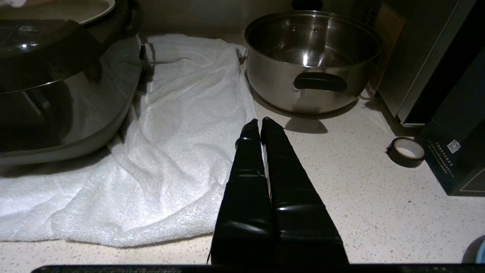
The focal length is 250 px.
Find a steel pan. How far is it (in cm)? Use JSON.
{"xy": [312, 56], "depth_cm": 54.6}
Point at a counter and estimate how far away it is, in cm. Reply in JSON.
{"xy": [360, 182], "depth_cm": 35.1}
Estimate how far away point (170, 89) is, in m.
0.505
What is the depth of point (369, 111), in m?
0.451
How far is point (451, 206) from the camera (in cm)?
32.6
